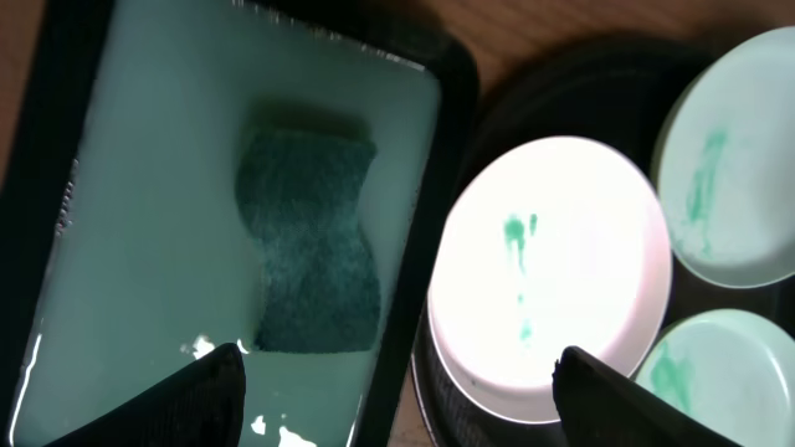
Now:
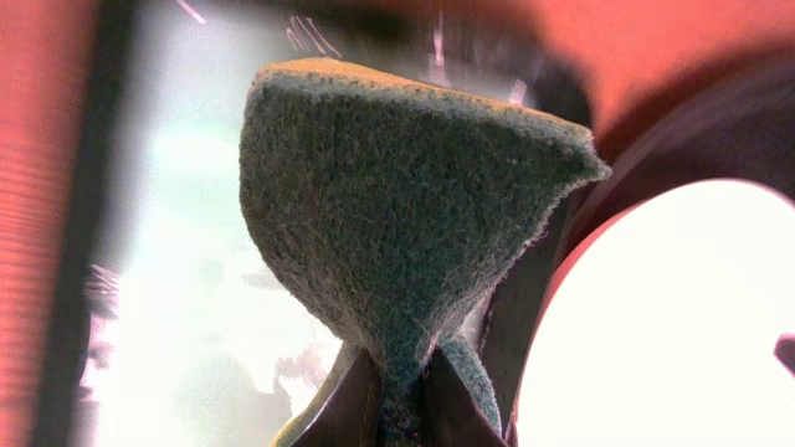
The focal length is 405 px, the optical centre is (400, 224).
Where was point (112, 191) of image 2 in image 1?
[95, 127]
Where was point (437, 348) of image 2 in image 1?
on the gripper
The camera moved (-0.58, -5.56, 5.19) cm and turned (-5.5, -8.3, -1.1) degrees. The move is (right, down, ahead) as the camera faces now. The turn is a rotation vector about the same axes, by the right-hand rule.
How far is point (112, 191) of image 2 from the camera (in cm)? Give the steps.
Match in image 1: (95, 127)
Lens distortion: small
With the camera's turn undone = (95, 127) rotated by (5.5, 8.3, 1.1) degrees = (174, 91)
Disparity in y = 91 - 191 = -100 px
Pixels from centre = 91 - 224 = -133 px
Depth = (focal length * move down - pixels from centre * move ahead) / disparity = (405 * (-5.56) - (-133) * 5.19) / (-100) = (-2251.8 - (-690.27)) / (-100) = -1561.53 / (-100) = 15.6 cm
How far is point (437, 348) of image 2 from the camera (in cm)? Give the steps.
Match in image 1: it moves with the camera, so can't triangulate
Depth by eye ≈ 8.8 cm
